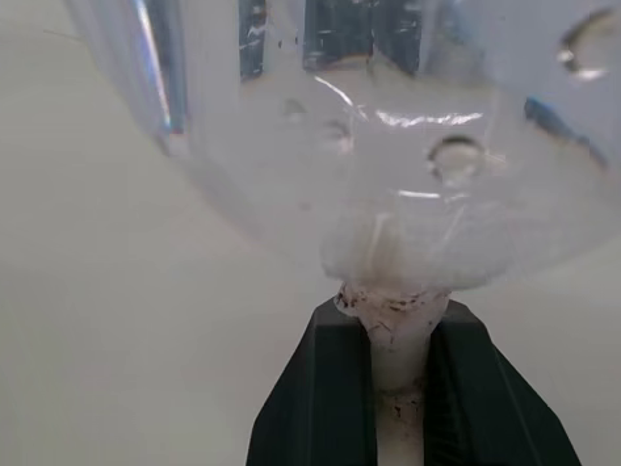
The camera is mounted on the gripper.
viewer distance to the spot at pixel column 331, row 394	0.063 m.
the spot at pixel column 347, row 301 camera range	0.075 m.
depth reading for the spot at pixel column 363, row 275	0.071 m.
